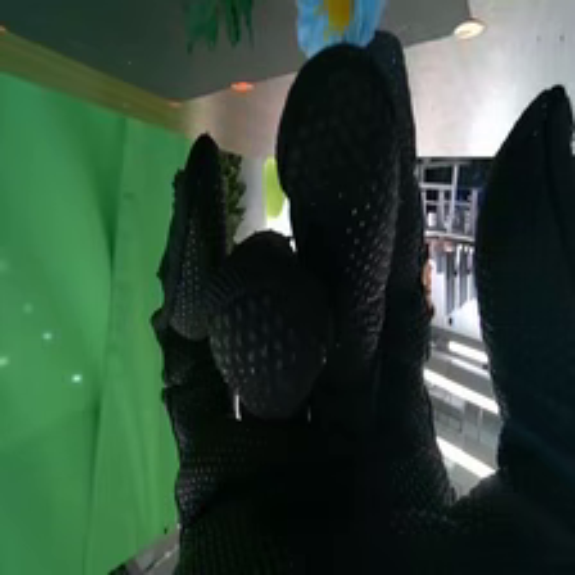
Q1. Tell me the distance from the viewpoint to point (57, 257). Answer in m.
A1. I'd say 1.083 metres.

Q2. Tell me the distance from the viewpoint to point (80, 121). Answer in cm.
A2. It's 109.7 centimetres away.

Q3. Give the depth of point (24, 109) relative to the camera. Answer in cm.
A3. I'd say 94.0 centimetres.

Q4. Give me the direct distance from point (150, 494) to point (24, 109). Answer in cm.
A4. Roughly 108.8 centimetres in a straight line.

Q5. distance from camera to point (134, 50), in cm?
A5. The depth is 23.2 centimetres.

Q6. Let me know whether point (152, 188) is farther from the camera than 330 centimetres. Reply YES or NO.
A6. NO

